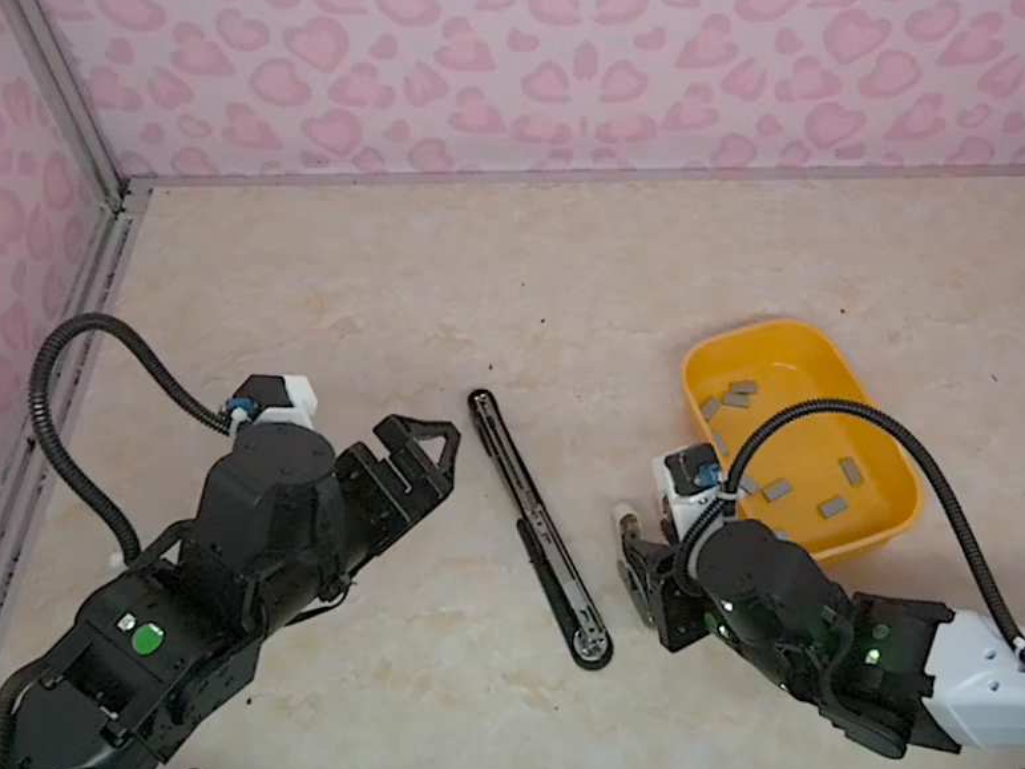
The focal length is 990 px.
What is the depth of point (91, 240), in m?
1.24
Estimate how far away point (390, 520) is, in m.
0.64
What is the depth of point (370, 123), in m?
1.20
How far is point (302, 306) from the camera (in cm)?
111.6
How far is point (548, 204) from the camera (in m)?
1.22
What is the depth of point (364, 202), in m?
1.23
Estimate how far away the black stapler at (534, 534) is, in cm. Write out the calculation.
Actual span ~ 28.0 cm
Edges: (468, 400), (601, 667)
Span in the image = sqrt((601 - 468)**2 + (667 - 400)**2) = 298 px
Depth = focal length * actual span / span in the image = 990 * 28.0 / 298 = 93.0 cm
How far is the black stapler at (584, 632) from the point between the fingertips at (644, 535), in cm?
10.4
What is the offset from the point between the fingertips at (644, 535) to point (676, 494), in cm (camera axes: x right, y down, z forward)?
1.3, -5.8, -9.9
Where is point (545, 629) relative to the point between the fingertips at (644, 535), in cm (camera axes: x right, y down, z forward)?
-8.2, 9.5, 4.4
